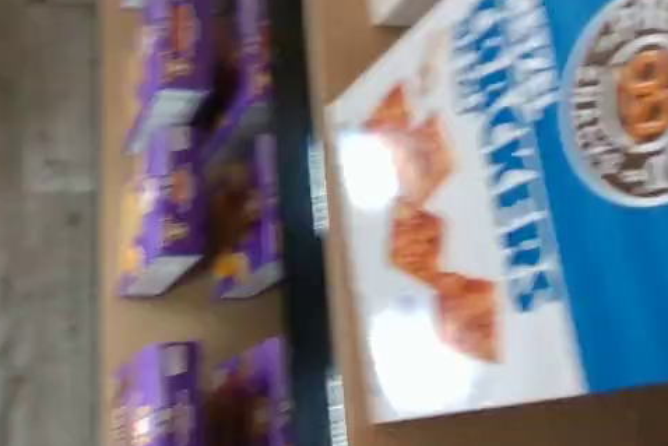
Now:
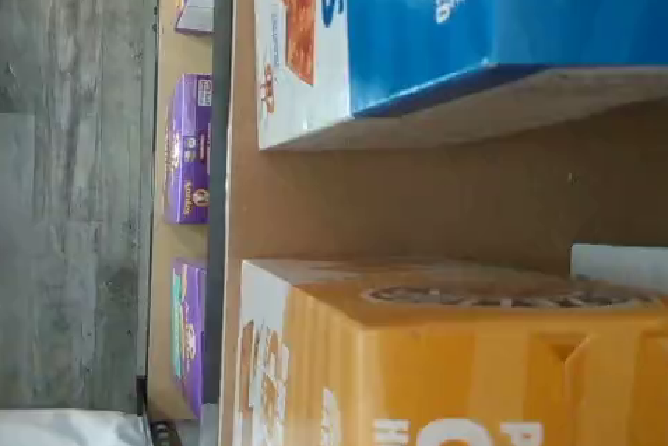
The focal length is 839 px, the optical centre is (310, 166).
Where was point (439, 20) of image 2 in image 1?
out of view
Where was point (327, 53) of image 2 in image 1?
[531, 336]
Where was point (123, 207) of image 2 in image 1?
out of view
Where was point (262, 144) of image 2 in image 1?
[376, 419]
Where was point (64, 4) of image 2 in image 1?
out of view
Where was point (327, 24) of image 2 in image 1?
[525, 309]
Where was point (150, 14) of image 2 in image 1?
[85, 284]
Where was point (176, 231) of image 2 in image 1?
out of view
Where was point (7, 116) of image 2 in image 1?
out of view
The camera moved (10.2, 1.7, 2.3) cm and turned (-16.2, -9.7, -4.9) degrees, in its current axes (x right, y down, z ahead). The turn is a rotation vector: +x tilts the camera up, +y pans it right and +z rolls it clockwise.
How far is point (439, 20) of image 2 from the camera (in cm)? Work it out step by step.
Match in image 1: out of view, so can't triangulate
Depth ~ 14.8 cm
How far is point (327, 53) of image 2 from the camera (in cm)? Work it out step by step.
Match in image 1: (531, 336)
Lens distortion: small
With the camera's turn undone = (531, 336) rotated by (16.2, 9.7, 4.9) degrees = (680, 124)
Parallax in x = 680 - 327 = 353 px
Pixels from centre = 680 - 310 = 370 px
Depth = (focal length * move right - pixels from centre * move ahead) / parallax = (839 * 10.2 - 370 * 2.3) / 353 = (8557.8 - 851) / 353 = 7706.8 / 353 = 21.8 cm
